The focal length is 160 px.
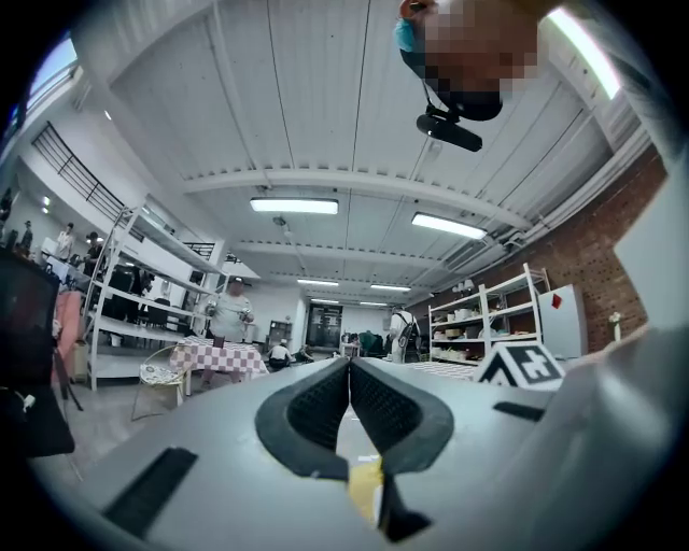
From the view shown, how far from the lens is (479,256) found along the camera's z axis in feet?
9.052

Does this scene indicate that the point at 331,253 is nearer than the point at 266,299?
Yes

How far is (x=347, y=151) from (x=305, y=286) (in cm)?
458.4

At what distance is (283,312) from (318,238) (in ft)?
11.707

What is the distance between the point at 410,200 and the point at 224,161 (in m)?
2.648

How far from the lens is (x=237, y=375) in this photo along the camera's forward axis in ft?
5.804

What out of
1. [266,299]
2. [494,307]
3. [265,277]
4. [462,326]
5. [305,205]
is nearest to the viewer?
[305,205]

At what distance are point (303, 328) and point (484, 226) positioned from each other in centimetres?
616.8

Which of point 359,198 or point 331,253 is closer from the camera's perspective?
point 359,198

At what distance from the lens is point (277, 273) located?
508.4cm

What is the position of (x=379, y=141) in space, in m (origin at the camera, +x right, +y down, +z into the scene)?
(0.344, -1.444, 1.398)

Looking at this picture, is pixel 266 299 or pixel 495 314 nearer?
pixel 495 314

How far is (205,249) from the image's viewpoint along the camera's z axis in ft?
17.920

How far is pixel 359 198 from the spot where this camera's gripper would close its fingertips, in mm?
2432

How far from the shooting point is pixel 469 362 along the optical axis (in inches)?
98.17

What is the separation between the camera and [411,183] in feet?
5.865

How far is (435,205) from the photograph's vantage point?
2.137 m

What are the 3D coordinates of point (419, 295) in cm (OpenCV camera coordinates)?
(260.9, 64.7, 553.4)

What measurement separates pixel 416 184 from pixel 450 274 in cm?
341.8

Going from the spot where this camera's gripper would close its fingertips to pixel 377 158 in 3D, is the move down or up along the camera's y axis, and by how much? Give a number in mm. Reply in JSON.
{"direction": "up", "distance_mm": 1421}

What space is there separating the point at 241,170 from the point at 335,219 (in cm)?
161.7

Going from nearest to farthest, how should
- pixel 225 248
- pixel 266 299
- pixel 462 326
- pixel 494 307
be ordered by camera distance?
pixel 494 307 < pixel 225 248 < pixel 462 326 < pixel 266 299

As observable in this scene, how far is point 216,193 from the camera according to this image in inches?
80.74

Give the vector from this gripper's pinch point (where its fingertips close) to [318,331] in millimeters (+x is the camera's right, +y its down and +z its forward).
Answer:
(-1087, 1991, 5719)

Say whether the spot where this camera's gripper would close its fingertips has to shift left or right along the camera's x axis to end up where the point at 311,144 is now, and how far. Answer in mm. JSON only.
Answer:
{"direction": "left", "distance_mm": 398}

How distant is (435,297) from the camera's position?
491.0 cm

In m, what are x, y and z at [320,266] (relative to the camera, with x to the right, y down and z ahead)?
(-0.759, -0.318, 4.547)
